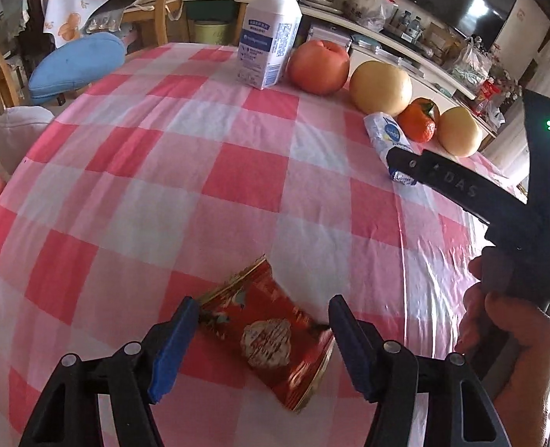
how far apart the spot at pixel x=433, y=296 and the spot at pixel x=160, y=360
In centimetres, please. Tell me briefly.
Straight line: 19.5cm.

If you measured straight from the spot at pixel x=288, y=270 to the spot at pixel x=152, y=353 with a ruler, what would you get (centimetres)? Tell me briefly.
Somewhere around 9.6cm.

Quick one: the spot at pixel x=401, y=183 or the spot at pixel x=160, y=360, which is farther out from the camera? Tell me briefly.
It's the spot at pixel x=401, y=183.

